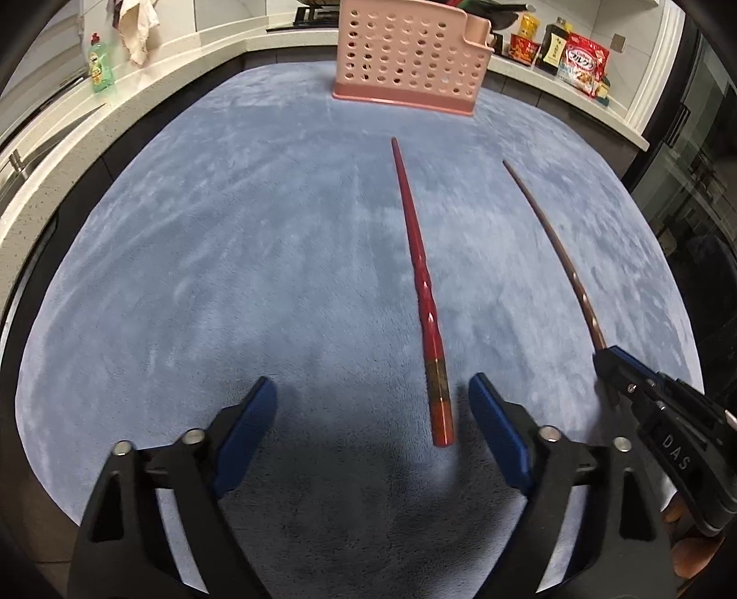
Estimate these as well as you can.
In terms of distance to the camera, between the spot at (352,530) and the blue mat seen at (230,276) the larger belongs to the blue mat seen at (230,276).
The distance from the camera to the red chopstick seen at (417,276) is 5.9 in.
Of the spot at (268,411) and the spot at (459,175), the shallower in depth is the spot at (268,411).
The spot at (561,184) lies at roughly 9.6 in from the camera.
